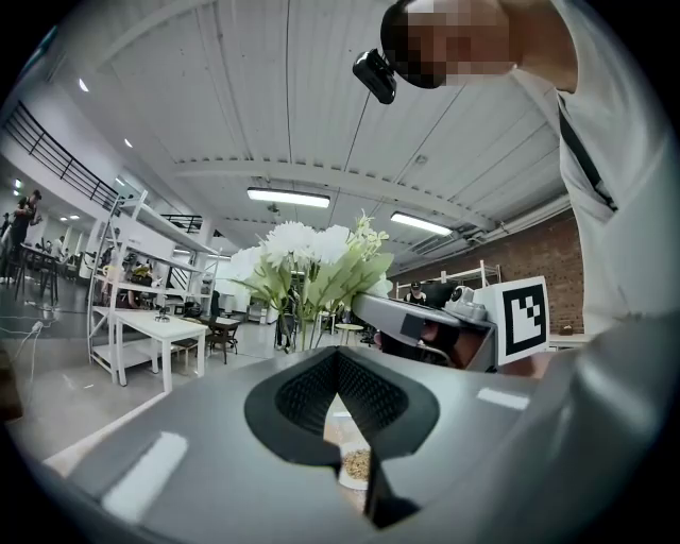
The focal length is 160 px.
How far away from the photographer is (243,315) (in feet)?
18.50

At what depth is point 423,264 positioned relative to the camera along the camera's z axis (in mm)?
4806

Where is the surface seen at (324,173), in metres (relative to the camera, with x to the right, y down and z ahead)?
(-0.163, -1.326, 2.002)

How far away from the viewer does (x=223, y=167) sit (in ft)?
5.79

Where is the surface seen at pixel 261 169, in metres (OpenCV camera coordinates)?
(-1.014, -1.373, 1.857)

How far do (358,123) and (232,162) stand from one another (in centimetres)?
177.8

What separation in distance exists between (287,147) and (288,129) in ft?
0.89

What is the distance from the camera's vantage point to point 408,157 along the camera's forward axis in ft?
5.56

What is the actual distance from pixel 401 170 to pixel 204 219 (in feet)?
13.23

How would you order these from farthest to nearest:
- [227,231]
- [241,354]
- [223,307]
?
[223,307]
[227,231]
[241,354]

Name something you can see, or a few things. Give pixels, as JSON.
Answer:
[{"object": "bouquet", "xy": [309, 261]}]

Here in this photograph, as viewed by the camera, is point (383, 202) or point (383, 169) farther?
point (383, 202)

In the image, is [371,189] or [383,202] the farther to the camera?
[383,202]

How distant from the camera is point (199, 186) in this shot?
226.7 cm

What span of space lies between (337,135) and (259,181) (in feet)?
4.91

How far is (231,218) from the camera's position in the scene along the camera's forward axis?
355.8 centimetres

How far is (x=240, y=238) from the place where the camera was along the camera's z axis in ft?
15.07

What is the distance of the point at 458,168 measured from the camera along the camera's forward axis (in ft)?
5.42
